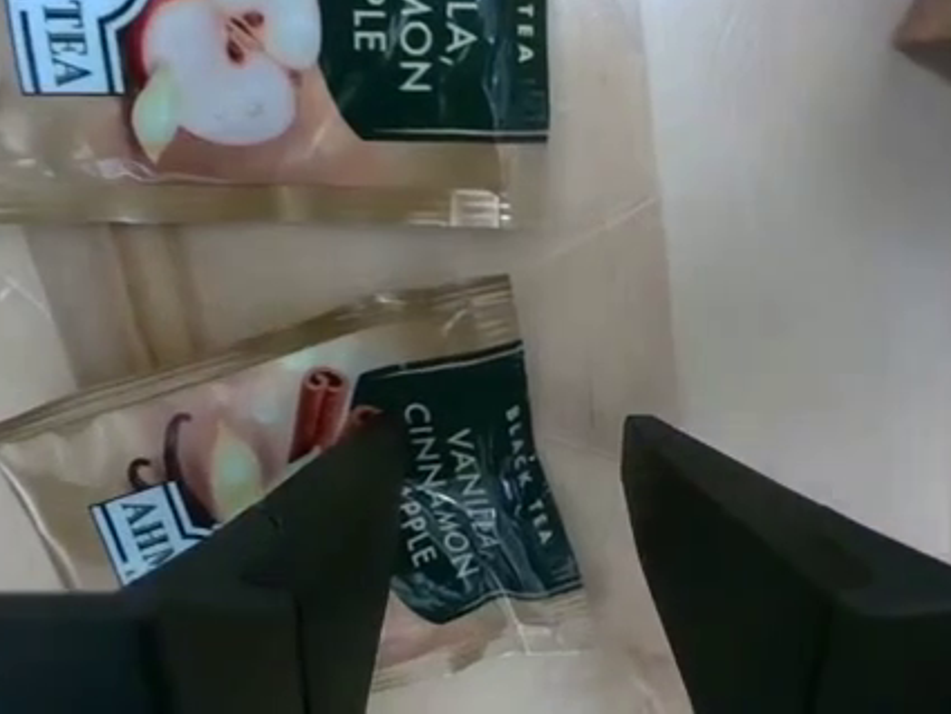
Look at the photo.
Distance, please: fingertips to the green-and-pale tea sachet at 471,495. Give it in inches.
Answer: The fingertips are 0.4 inches from the green-and-pale tea sachet at 471,495.
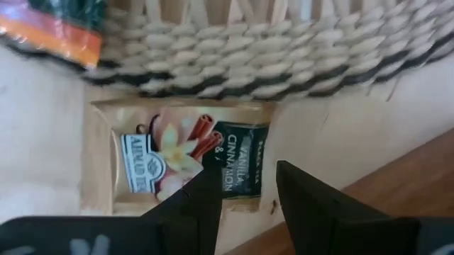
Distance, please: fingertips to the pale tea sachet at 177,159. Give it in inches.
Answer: The fingertips are 1.3 inches from the pale tea sachet at 177,159.
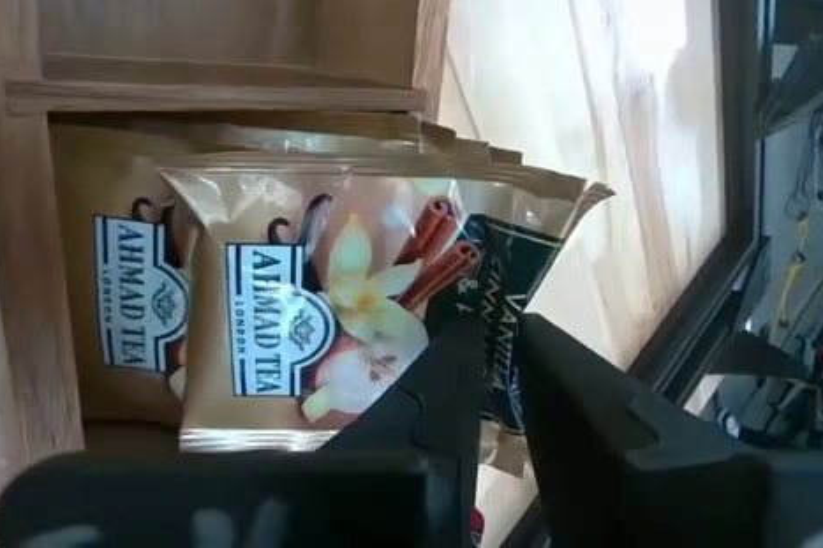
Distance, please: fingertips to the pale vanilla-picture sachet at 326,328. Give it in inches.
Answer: The fingertips are 1.3 inches from the pale vanilla-picture sachet at 326,328.
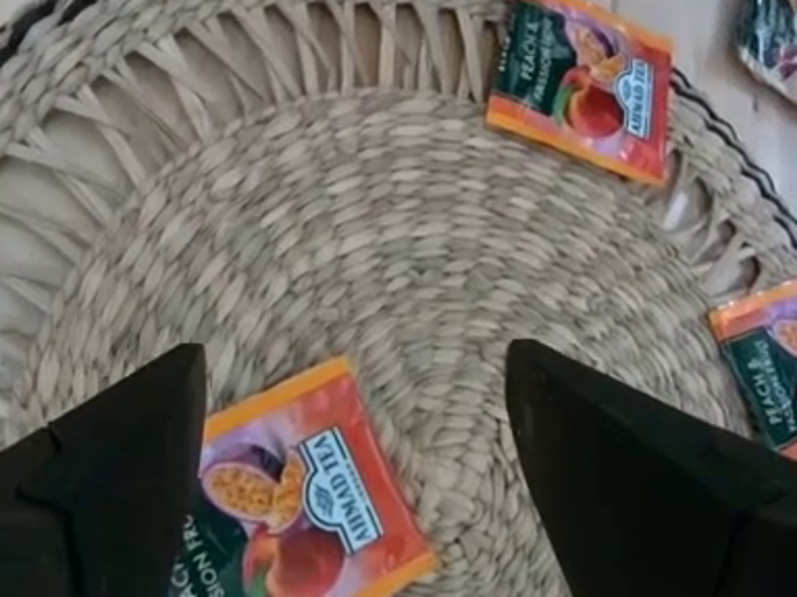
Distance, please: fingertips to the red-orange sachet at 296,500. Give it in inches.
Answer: The fingertips are 3.3 inches from the red-orange sachet at 296,500.
